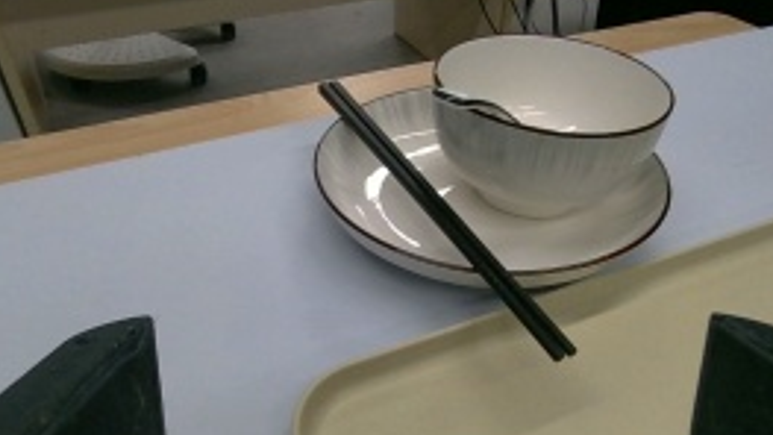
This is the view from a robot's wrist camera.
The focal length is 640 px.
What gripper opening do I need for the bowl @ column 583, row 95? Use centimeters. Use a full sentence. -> In reality, the bowl @ column 583, row 95 is 9.8 cm wide.
